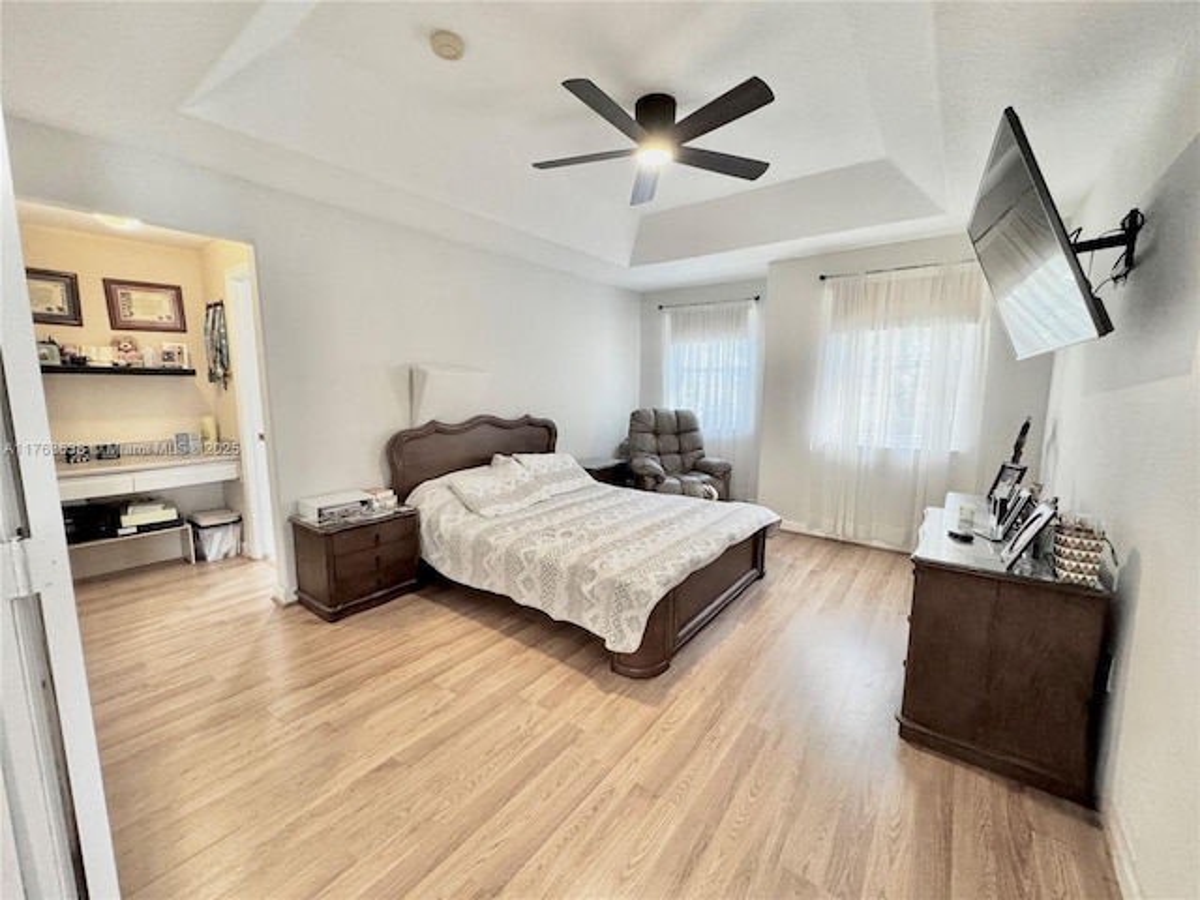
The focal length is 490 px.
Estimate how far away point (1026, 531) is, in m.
1.770
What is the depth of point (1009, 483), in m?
2.560
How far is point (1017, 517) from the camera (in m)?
2.117
